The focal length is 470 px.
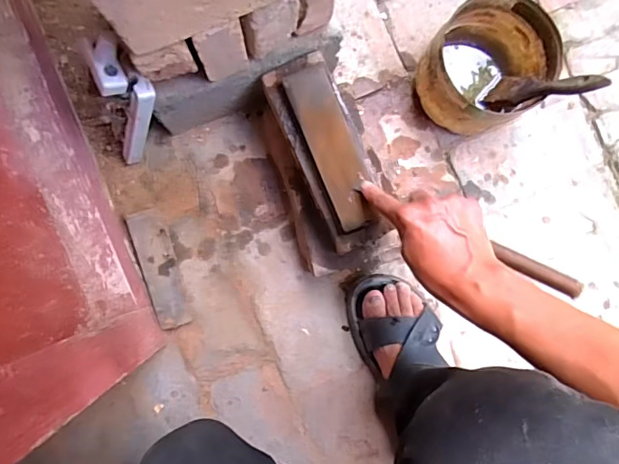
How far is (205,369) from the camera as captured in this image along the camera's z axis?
656 mm

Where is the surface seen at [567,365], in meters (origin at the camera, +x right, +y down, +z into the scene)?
(0.195, 0.101, 0.357)

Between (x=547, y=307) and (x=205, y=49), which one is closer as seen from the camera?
(x=547, y=307)

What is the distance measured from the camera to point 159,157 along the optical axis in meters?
0.66

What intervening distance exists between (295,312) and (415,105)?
34.7 centimetres

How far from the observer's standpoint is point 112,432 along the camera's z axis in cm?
63.9

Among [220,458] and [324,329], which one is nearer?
[220,458]

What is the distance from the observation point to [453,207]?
0.45 m

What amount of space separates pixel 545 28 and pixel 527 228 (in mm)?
274

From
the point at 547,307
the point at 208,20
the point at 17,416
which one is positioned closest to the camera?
the point at 17,416

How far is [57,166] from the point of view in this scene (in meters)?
0.59

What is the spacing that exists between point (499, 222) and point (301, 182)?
0.31 m

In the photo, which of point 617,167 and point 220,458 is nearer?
point 220,458

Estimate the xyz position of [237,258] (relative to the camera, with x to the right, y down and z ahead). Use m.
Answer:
(-0.102, 0.038, 0.661)

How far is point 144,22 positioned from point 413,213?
29.4cm

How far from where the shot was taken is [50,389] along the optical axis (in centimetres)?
34.7

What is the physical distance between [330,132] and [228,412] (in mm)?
411

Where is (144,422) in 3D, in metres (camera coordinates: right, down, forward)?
(-0.227, 0.262, 0.639)

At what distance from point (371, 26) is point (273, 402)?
0.56 m

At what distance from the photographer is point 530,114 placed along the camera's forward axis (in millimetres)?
703

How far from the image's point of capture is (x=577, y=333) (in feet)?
1.20

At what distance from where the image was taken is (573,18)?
0.71 meters

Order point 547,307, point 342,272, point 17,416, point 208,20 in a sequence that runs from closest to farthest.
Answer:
point 17,416
point 547,307
point 208,20
point 342,272
